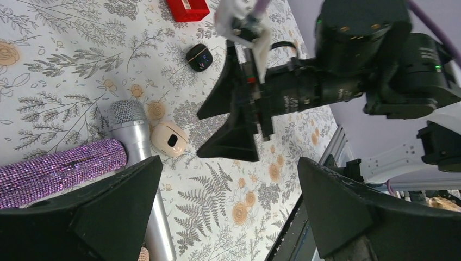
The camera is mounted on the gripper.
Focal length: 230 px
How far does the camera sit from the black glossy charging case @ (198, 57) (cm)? 41.1 cm.
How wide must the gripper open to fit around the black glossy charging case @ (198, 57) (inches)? 1.8 in.
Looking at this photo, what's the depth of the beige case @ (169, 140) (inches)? 13.1 in.
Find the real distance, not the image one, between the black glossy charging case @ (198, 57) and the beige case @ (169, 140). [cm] 16.5 cm.
